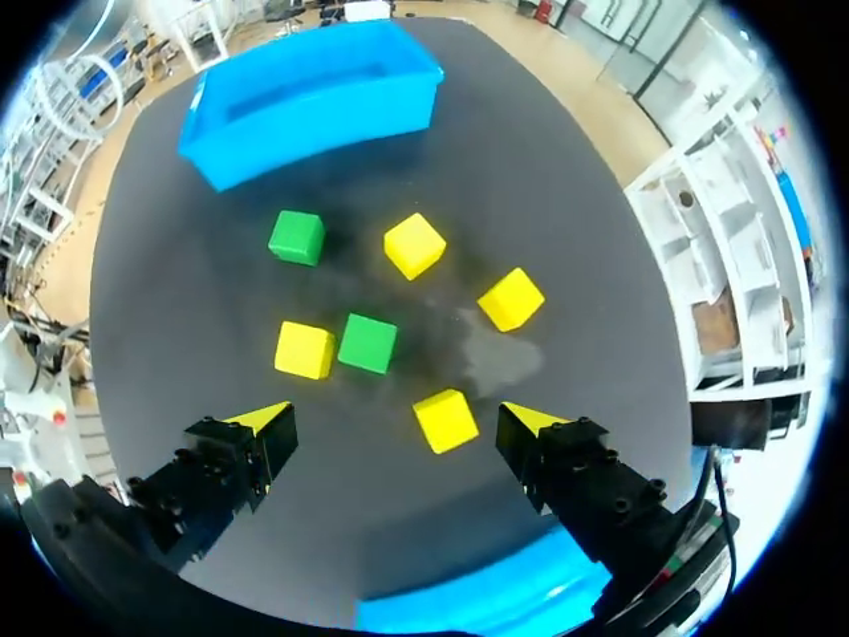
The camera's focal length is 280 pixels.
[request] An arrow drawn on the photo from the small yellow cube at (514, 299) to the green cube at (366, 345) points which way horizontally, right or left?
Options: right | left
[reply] left
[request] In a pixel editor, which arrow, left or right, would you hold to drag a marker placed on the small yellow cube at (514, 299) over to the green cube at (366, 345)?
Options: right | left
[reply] left
